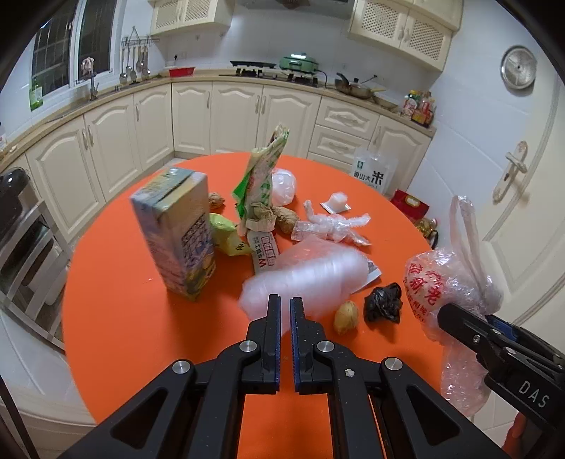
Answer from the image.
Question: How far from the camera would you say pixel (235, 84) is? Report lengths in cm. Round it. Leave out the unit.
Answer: 127

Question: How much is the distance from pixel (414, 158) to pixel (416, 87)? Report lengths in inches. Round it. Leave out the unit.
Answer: 30

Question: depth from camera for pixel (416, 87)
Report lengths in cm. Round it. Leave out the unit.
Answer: 129

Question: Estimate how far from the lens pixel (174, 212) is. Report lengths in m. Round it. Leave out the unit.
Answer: 0.15

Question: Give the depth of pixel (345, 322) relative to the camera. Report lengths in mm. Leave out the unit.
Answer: 218

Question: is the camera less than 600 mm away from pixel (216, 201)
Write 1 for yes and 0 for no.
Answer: 1

